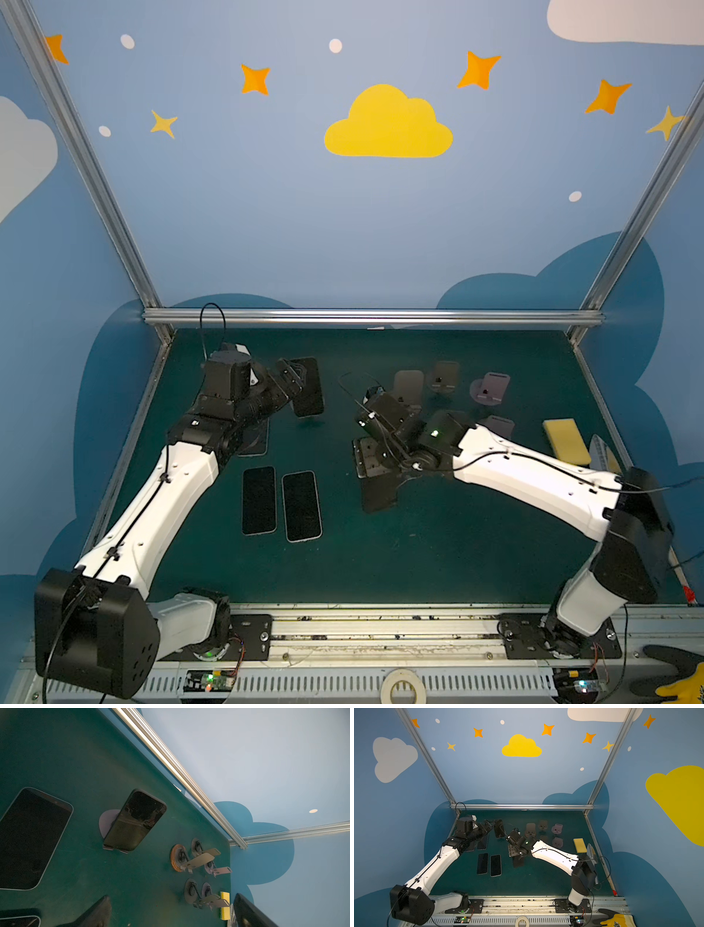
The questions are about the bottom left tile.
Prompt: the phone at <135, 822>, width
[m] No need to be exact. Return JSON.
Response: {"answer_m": 0.07}

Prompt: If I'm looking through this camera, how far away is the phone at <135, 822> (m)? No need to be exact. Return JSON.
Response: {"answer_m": 0.23}

